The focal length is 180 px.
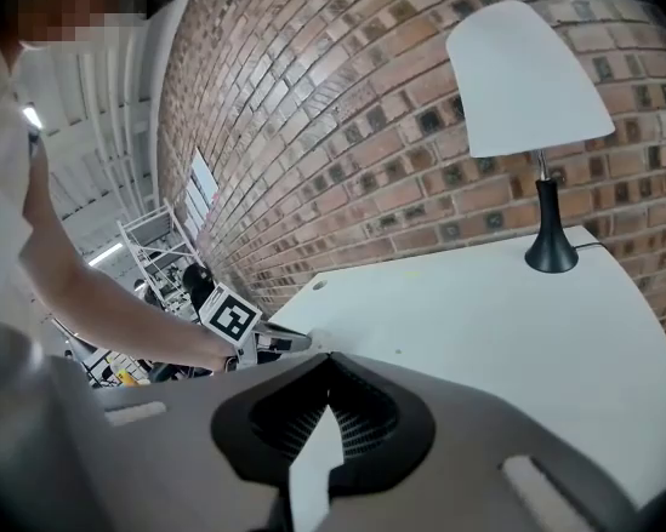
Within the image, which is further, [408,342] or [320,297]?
[320,297]

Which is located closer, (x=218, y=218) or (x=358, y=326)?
(x=358, y=326)

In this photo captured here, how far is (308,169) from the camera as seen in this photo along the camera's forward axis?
506 millimetres

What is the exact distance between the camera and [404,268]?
445mm

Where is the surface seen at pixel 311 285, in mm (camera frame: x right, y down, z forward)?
(-80, 71, 662)

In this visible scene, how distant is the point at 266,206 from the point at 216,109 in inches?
19.87

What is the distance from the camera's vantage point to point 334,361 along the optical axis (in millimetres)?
95

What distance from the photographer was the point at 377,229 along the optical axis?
0.495m

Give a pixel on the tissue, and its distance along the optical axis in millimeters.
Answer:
(316,341), 361 millimeters

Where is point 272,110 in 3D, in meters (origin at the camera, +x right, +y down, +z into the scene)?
(-0.186, -0.484, 0.448)

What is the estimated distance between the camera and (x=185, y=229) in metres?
1.778

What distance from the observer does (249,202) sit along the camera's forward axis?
2.519 feet

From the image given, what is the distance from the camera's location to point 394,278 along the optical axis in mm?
429

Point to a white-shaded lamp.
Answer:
(533, 79)

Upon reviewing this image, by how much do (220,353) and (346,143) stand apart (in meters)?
0.513

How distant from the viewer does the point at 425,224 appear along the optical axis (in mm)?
414

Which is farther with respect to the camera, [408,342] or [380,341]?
[380,341]

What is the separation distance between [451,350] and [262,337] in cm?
27.7

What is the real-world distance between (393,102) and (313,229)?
1.465ft
